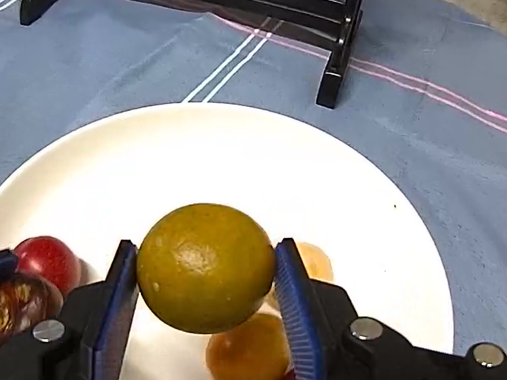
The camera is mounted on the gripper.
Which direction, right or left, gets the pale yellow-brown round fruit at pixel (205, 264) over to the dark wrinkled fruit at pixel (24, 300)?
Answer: Left.
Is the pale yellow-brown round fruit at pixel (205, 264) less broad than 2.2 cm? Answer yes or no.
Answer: No.
